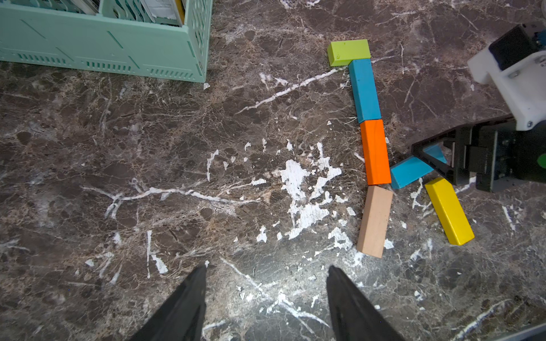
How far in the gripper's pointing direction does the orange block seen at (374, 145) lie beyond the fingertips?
20.1 centimetres.

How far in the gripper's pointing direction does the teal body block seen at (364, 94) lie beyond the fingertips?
23.9 centimetres.

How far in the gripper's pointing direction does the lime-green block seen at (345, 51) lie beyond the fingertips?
27.1 centimetres.

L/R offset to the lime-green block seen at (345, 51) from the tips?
That's 12.0 centimetres right.

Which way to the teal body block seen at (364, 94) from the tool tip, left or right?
My answer: right.

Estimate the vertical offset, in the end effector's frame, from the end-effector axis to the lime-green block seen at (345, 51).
You'd move 10.8 centimetres up.

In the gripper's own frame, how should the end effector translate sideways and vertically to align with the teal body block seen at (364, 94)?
You'd move 14.7 centimetres right and 5.4 centimetres up.

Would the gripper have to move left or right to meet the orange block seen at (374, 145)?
The orange block seen at (374, 145)? right.

